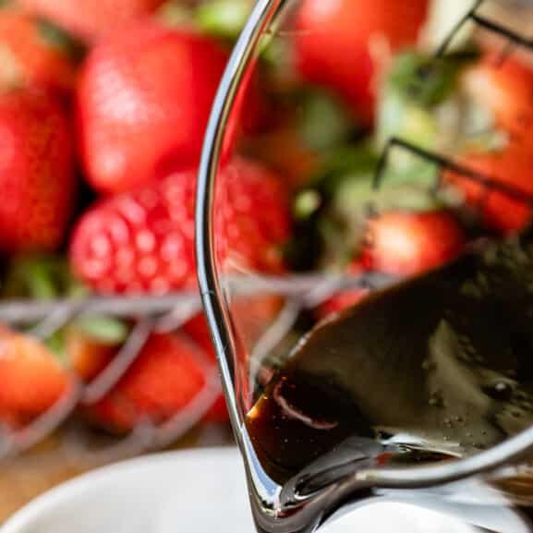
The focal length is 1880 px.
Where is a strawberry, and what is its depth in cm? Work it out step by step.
Position in the image: (168, 224)
Endpoints: (70, 258), (286, 204)
Span in pixels = √((286 - 70)² + (258 - 204)²) = 223 px
Actual span ≈ 4.6 cm
Depth = focal length · actual span / span in pixels = 1880 · 4.6 / 223 = 38.8 cm
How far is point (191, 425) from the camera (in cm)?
40.6
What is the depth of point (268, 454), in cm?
29.2
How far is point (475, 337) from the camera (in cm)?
32.4
